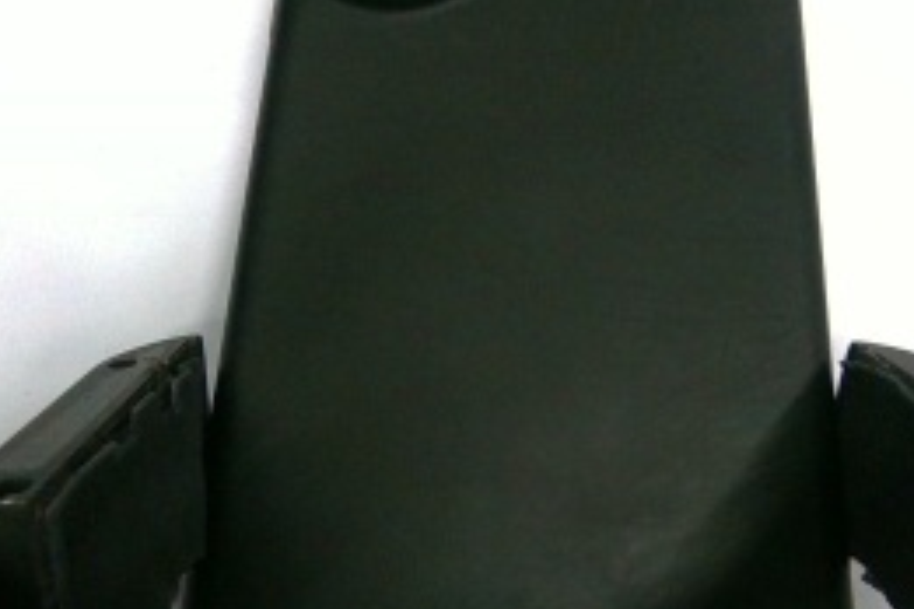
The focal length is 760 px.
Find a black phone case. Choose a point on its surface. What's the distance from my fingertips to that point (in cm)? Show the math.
Where the fingertips would meet: at (513, 409), depth ≈ 11.4 cm
Black phone case: at (516, 582), depth ≈ 8.1 cm
Forward = object depth − fingertip depth = 8.1 − 11.4 = -3.3 cm
Right of the fingertips ≈ -0.2 cm
Down from the fingertips ≈ 1.6 cm
Total distance = √(forward² + right² + down²) = √((-3.3)² + (-0.2)² + 1.6²) = 3.7 cm
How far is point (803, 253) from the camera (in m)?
0.092
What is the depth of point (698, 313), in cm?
9.0
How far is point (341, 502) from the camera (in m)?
0.084
